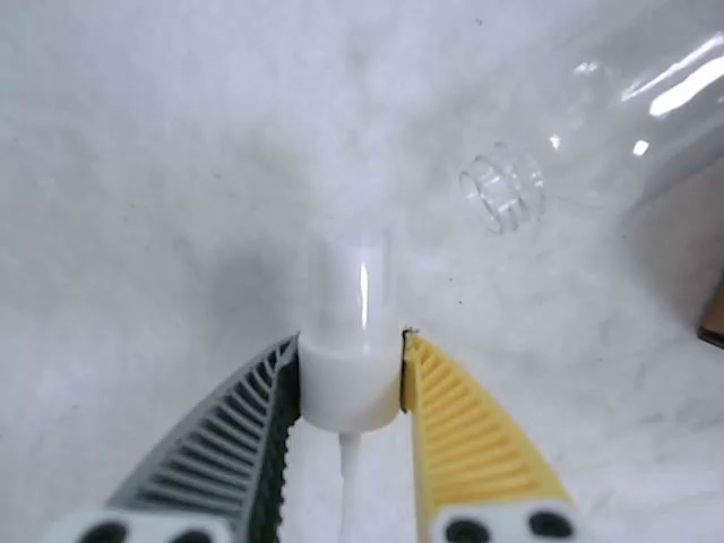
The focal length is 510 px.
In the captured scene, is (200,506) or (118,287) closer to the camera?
(200,506)

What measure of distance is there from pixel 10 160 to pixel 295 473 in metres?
0.12

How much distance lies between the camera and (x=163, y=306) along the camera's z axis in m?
0.14

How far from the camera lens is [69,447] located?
14.5 centimetres

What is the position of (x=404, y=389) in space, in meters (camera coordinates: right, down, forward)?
(0.010, 0.028, 0.121)

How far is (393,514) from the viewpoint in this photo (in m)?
0.15

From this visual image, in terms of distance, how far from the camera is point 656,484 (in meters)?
0.16

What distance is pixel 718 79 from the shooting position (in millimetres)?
153

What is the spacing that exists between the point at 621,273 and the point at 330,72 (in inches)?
4.14

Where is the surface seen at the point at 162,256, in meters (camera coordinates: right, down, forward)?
(-0.057, -0.005, 0.145)

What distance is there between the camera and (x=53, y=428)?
0.14 meters

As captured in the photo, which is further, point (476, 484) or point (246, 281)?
point (246, 281)

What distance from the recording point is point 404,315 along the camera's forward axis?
15.1cm

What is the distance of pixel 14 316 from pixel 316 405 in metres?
0.09

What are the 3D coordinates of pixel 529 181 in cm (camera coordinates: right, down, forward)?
(4.9, -2.7, 15.1)

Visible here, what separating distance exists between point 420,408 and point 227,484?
0.131 feet

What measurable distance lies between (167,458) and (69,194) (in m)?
0.09

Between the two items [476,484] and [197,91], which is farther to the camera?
[197,91]

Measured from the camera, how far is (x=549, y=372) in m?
0.15

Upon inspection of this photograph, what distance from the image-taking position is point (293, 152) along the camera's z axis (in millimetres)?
146

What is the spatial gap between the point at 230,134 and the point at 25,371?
8.8 cm
